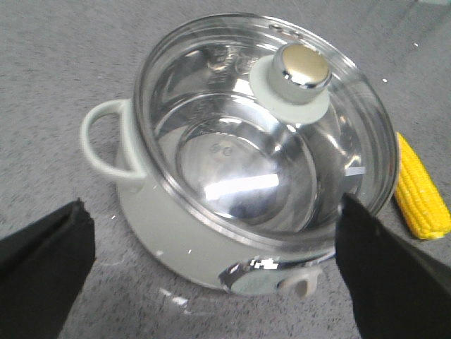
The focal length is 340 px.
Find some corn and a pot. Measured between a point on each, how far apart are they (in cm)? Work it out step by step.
Corn: at (425, 211), depth ≈ 44.4 cm
Pot: at (251, 123), depth ≈ 41.0 cm
Gap across the image ≈ 24.9 cm
Depth gap = 44.4 − 41.0 = 3.4 cm
Distance = √(gap across the image² + depth gap²) = √(24.9² + 3.4²) = 25.1 cm
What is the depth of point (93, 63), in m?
0.456
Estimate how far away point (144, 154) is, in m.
0.252
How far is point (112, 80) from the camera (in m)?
0.450
